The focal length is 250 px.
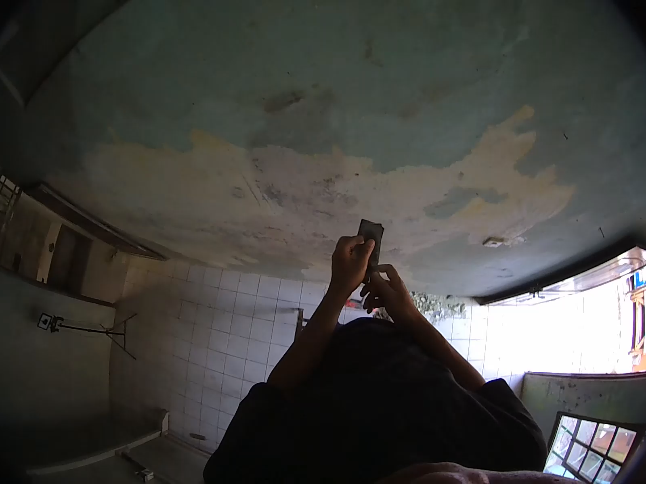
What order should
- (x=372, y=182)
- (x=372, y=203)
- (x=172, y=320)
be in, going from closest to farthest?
1. (x=372, y=182)
2. (x=372, y=203)
3. (x=172, y=320)

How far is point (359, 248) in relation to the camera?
532mm

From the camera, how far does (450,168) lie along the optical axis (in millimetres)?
556

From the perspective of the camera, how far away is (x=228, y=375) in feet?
6.603

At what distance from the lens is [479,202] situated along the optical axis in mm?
667

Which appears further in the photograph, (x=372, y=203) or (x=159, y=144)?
(x=372, y=203)

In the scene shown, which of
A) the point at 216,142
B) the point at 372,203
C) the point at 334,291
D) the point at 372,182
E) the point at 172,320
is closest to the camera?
the point at 334,291

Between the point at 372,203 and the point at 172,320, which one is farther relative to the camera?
the point at 172,320

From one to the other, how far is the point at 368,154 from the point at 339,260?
276mm

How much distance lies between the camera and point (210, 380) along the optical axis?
2.004m

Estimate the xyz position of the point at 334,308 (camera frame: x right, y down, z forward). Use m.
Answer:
(0.024, 0.132, 0.485)

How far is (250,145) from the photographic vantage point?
1.957 feet

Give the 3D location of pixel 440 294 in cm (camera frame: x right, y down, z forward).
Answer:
(110.2, 49.0, 211.7)

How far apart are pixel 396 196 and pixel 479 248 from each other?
606 mm

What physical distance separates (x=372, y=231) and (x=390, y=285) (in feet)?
0.407

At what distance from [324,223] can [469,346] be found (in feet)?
6.538

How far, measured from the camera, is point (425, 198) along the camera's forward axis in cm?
71.3

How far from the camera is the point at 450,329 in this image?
6.625 feet

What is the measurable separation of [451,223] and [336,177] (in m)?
0.468

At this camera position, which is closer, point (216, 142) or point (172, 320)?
point (216, 142)

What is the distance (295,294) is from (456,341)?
161.6 centimetres

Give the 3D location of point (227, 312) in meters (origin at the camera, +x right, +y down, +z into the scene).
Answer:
(-0.951, 0.708, 2.281)

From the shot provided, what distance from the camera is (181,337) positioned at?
221.1cm
